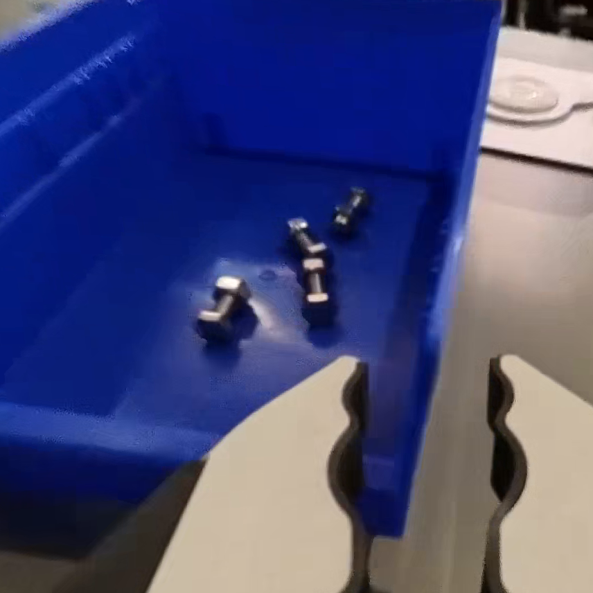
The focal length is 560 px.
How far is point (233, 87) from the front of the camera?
1.335ft

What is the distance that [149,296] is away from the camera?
322mm

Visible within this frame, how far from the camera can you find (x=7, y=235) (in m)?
0.294

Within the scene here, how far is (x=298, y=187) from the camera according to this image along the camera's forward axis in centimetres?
39.4

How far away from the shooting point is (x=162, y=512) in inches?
3.35

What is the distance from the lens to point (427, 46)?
0.349m

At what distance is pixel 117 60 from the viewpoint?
367 mm

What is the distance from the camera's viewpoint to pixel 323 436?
97 millimetres
